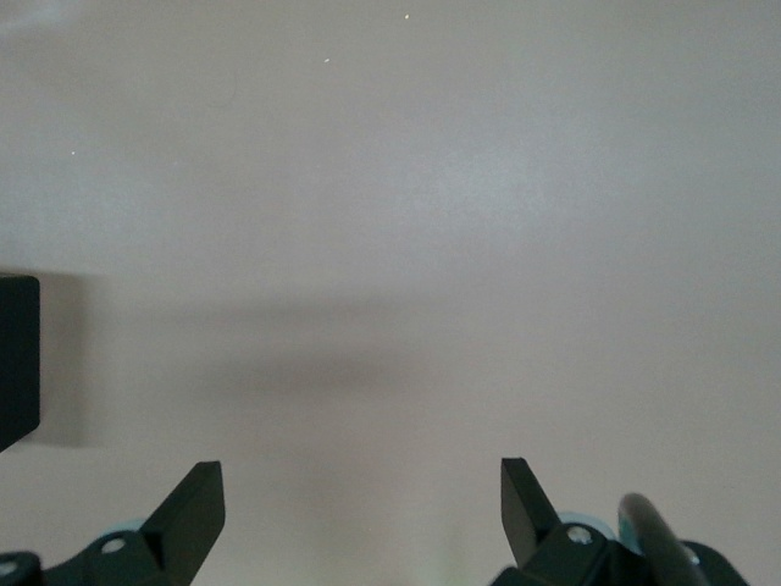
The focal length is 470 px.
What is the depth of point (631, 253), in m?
0.612
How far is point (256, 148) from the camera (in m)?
0.614
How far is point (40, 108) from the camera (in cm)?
61.8
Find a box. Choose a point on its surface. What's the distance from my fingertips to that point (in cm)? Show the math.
Where the fingertips would meet: pixel (362, 466), depth ≈ 16.4 cm
Box: pixel (15, 354), depth ≈ 60.2 cm
Ahead = object depth − fingertip depth = 60.2 − 16.4 = 43.8 cm
Right of the fingertips ≈ -47.6 cm
Down from the fingertips ≈ 1.7 cm
Straight-line distance = √(ahead² + right² + down²) = √(43.8² + (-47.6)² + 1.7²) = 64.7 cm
